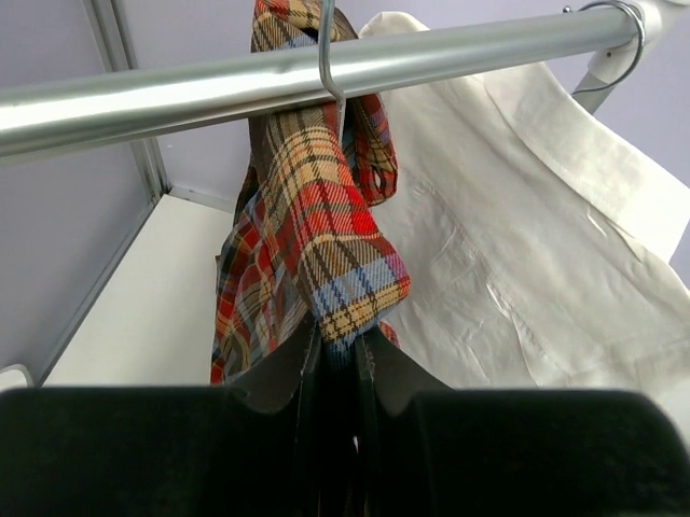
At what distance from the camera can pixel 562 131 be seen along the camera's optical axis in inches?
10.36

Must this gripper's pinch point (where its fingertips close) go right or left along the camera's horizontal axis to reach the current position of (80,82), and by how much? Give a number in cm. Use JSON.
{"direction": "left", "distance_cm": 7.2}

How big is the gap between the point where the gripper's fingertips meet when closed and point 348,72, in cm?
8.7

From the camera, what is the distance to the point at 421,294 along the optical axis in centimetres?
42.6

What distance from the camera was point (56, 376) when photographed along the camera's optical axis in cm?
56.1

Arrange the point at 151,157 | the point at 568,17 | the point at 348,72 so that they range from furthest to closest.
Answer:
the point at 151,157
the point at 568,17
the point at 348,72

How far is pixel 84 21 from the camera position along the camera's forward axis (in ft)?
1.581

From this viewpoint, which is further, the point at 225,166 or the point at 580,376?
the point at 225,166

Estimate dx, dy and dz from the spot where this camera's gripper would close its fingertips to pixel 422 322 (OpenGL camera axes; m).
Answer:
(0.083, -0.046, -0.305)

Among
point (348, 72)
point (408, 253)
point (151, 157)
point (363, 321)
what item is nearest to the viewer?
point (363, 321)

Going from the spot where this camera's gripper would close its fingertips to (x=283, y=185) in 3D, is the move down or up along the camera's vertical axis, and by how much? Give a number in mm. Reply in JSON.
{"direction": "up", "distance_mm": 43}

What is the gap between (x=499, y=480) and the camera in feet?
0.103

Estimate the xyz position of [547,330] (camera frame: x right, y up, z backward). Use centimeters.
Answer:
(15.9, -5.4, -33.1)

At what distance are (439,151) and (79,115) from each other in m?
0.257

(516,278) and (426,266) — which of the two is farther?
(426,266)

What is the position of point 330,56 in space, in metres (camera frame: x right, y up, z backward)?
(-0.006, 0.072, -0.146)

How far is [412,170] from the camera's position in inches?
13.55

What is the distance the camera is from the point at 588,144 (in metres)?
0.257

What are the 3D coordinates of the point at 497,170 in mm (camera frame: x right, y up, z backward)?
(111, 67, -308)

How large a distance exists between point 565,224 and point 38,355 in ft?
2.174

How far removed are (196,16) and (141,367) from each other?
46.1 cm

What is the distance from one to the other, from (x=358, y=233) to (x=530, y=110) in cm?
21.5

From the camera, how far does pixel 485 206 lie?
0.333m

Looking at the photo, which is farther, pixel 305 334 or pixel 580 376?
pixel 580 376

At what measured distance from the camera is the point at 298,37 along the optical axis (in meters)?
0.163

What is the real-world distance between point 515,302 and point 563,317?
1.62 inches

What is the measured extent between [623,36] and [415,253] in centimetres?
22.4
